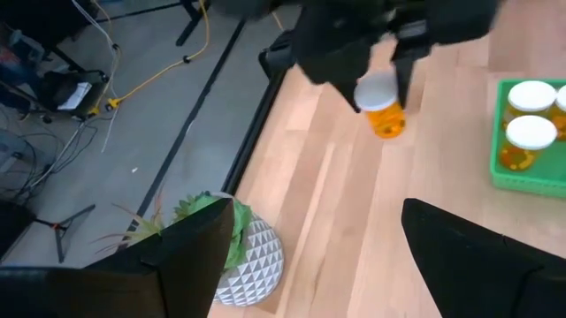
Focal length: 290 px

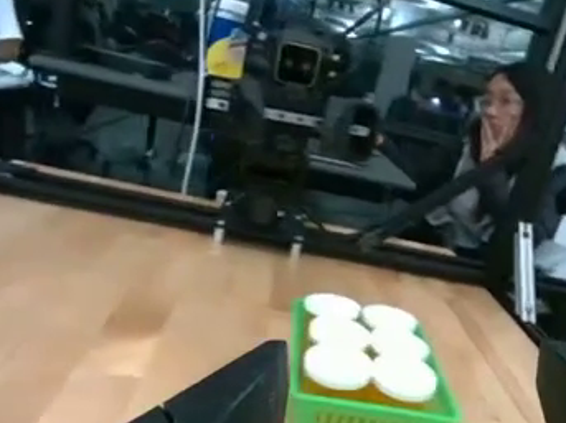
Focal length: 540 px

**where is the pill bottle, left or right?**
right

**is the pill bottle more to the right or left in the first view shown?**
right

